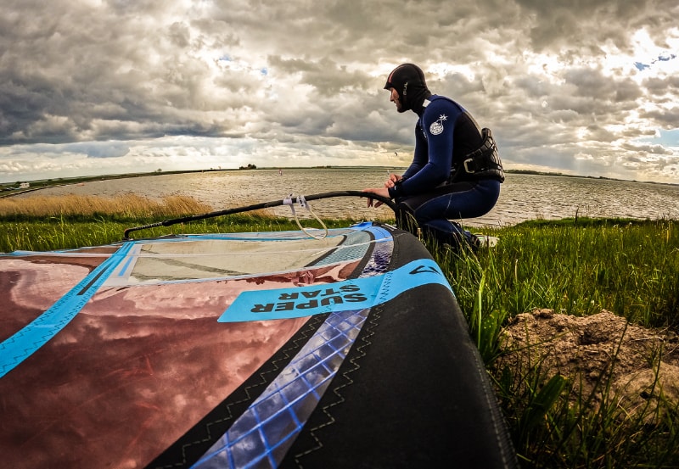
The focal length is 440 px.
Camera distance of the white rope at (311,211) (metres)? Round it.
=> 1.75 metres.
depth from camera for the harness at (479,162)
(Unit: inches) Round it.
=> 82 inches.
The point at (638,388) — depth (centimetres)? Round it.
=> 92 centimetres.
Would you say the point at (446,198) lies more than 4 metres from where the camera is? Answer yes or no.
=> No.
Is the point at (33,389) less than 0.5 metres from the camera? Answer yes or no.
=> No.
